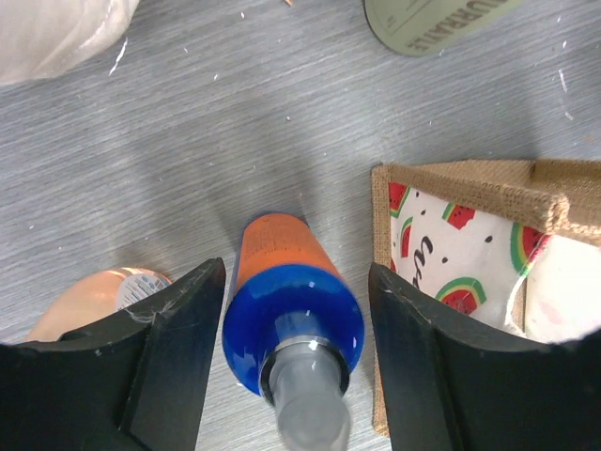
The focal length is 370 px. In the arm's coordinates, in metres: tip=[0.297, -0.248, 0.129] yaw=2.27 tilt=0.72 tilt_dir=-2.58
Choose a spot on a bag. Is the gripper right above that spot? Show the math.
Bag: at (47, 37)
Where the gripper would land: (295, 268)
Offset right in the image ≈ -0.089 m
Offset up in the image ≈ 0.087 m
Image right, in the arm's axes = (cos(yaw), sin(yaw)) = (cos(2.27), sin(2.27)) = (-0.644, 0.765)
Image up, in the arm's axes = (-sin(yaw), cos(yaw)) = (-0.765, -0.644)
Move = offset right × image right + offset up × image up = -0.089 × (-0.644, 0.765) + 0.087 × (-0.765, -0.644) = (-0.009, -0.124) m
Goal = tip + move = (0.297, -0.248) + (-0.009, -0.124) = (0.288, -0.372) m
Length of the move = √((-0.009)² + (-0.124)²) = 0.124 m
Lined up (within 0.02 m)? 0.124 ≥ 0.02, so no
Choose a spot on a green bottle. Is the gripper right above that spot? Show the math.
Green bottle: at (414, 27)
Where the gripper would land: (295, 268)
Offset right in the image ≈ 0.076 m
Offset up in the image ≈ 0.120 m
Image right, in the arm's axes = (cos(yaw), sin(yaw)) = (cos(2.27), sin(2.27)) = (-0.644, 0.765)
Image up, in the arm's axes = (-sin(yaw), cos(yaw)) = (-0.765, -0.644)
Move = offset right × image right + offset up × image up = 0.076 × (-0.644, 0.765) + 0.120 × (-0.765, -0.644) = (-0.141, -0.019) m
Goal = tip + move = (0.297, -0.248) + (-0.141, -0.019) = (0.156, -0.267) m
Length of the move = √((-0.141)² + (-0.019)²) = 0.142 m
Lined up (within 0.02 m)? 0.142 ≥ 0.02, so no
